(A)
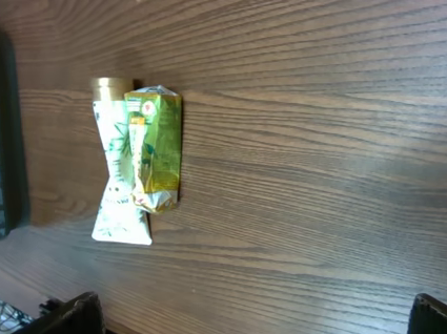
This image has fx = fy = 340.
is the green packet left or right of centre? Left.
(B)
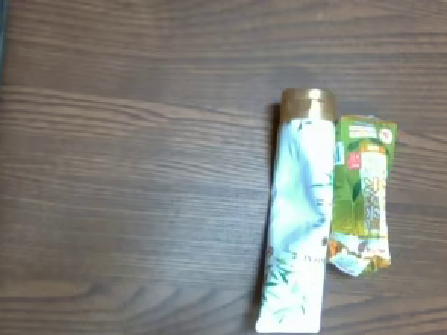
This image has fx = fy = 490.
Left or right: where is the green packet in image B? Right.
